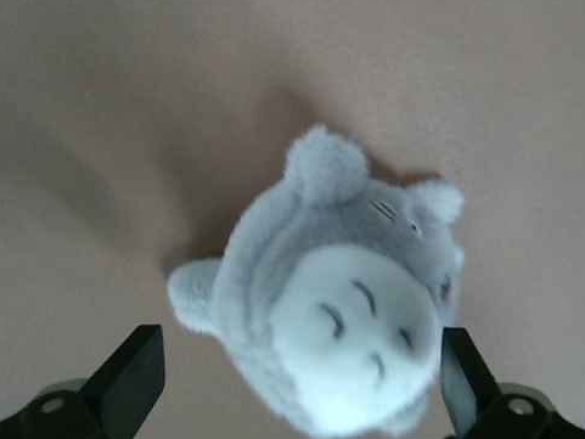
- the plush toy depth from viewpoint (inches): 5
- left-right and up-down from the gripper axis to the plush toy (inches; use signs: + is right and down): (0, -1)
